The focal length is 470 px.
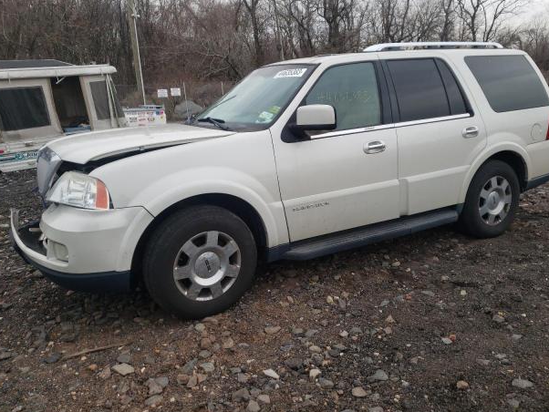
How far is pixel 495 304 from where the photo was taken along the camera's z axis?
11.3 ft

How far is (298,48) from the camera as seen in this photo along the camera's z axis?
123 feet

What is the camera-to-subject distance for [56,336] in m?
3.30

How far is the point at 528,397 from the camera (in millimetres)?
2479

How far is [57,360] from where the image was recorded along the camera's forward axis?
3.02 meters

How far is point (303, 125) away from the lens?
11.1 feet

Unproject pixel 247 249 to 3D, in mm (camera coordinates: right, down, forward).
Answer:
(-196, 315, 3400)

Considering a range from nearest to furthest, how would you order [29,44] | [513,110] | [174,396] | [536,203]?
1. [174,396]
2. [513,110]
3. [536,203]
4. [29,44]

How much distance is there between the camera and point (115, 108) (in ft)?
39.4

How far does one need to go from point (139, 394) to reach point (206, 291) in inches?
34.8

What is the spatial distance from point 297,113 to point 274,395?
189cm

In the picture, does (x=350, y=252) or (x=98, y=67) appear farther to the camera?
(x=98, y=67)

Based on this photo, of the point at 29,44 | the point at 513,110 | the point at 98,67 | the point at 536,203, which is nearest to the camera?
the point at 513,110

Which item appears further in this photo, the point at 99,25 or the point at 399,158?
the point at 99,25

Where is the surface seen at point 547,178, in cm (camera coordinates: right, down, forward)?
(297, -30, 502)

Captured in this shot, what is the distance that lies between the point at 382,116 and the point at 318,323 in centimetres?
180

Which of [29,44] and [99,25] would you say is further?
[99,25]

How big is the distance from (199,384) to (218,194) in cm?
127

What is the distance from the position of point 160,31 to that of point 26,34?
13805mm

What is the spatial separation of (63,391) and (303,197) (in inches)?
79.6

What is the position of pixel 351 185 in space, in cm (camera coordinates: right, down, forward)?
(62, -17, 375)

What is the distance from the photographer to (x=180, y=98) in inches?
1079

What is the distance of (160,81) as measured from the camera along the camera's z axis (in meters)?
32.5
